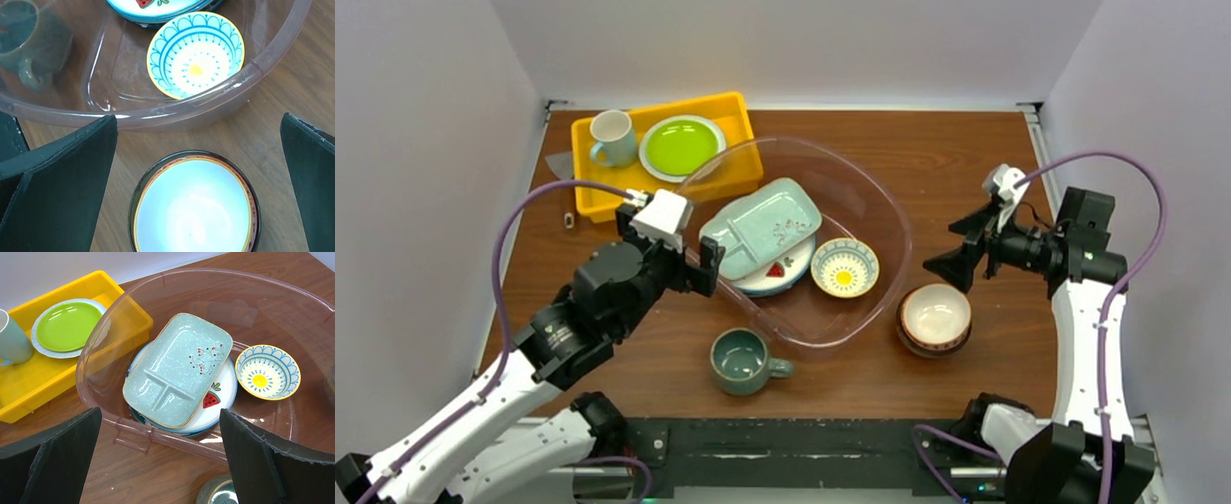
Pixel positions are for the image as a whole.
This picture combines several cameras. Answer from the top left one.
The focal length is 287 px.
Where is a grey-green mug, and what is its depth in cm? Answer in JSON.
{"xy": [24, 42], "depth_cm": 36.2}
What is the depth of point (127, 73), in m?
0.418
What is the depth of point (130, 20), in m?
0.413
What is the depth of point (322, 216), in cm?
9.9
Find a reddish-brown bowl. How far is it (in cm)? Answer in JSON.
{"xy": [195, 210], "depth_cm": 29.0}
